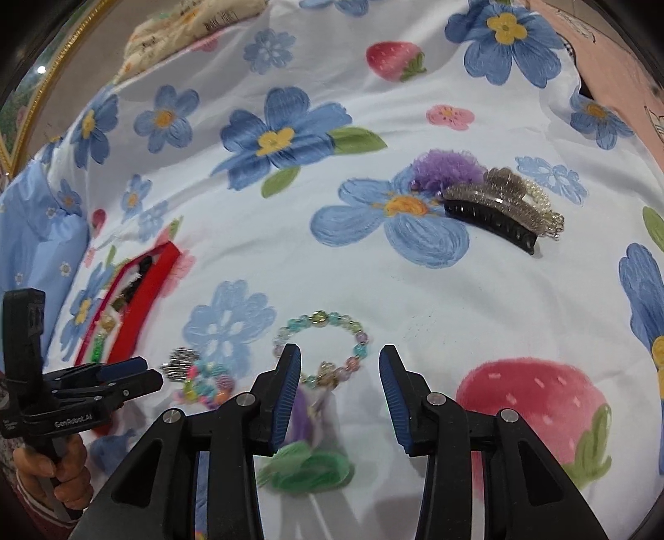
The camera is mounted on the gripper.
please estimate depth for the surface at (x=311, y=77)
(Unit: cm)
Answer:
37.9 centimeters
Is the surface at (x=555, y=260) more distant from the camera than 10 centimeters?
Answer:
yes
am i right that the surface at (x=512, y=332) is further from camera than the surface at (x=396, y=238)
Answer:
no
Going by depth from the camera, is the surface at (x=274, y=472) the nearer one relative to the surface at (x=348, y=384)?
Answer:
yes
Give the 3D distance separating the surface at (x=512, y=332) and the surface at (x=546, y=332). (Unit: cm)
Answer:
2.7 centimeters
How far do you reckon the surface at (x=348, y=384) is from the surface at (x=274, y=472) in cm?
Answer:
7.1 centimeters
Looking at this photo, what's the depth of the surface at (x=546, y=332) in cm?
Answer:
12.4 centimeters
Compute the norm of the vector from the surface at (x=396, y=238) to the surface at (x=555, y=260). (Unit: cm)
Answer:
13.7 centimeters
